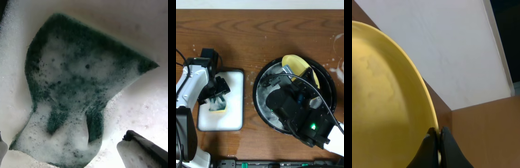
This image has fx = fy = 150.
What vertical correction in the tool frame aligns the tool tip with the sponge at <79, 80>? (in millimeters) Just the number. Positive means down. -28
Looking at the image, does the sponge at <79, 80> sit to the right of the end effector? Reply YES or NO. YES
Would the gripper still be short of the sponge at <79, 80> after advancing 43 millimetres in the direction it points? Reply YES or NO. NO
